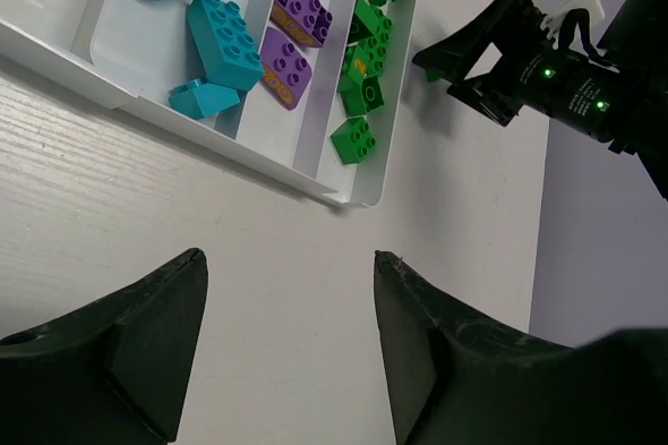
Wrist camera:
**Camera distance of the white tray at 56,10?**
9.8 in

**Camera distance of the teal-blue lego at 229,56?**
10.7 in

**Camera distance of the green brick at 354,143?**
15.7 in

**How far should you strafe to line up with the green brick at 354,143?**
right 1.9 in

**Estimate how far the white tray sits to the left or right of the gripper tips.**
left 5.4 in

